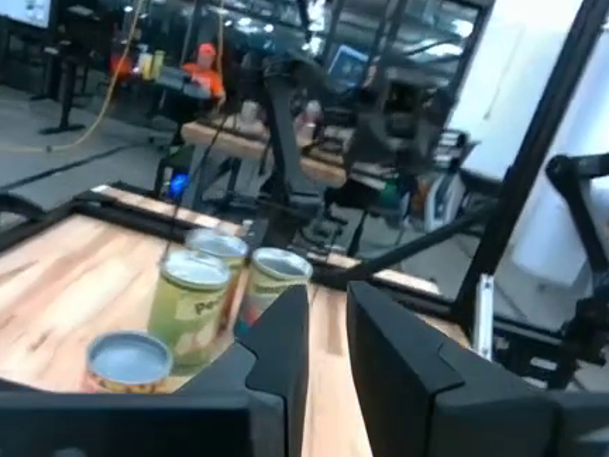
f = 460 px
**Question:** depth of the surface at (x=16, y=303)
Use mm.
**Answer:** 516 mm

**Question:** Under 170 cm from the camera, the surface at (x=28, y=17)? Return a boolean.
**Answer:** False

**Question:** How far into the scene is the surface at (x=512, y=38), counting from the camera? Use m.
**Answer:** 4.688 m

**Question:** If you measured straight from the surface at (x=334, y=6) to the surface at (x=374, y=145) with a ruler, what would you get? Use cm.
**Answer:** 469.0 cm

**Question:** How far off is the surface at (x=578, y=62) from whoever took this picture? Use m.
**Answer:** 0.730 m

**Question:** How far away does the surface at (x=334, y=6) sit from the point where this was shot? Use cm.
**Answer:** 469.2 cm

